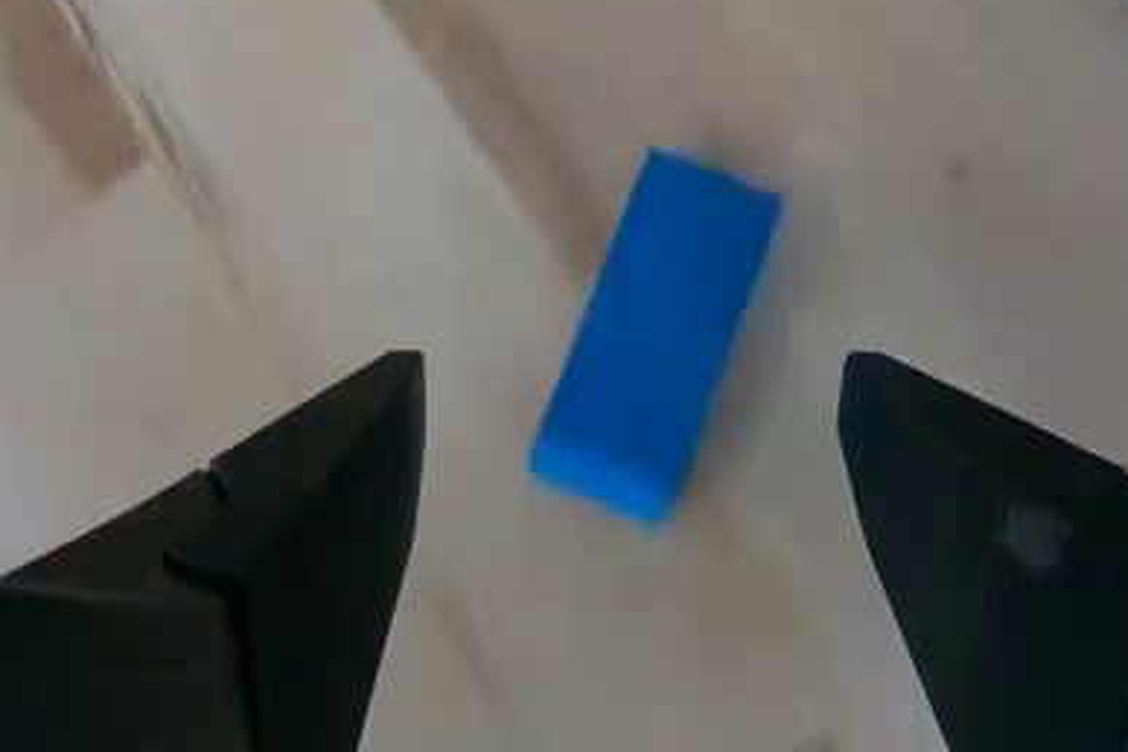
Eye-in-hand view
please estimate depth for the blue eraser 131 mm
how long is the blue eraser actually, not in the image 50 mm
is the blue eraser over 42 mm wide No
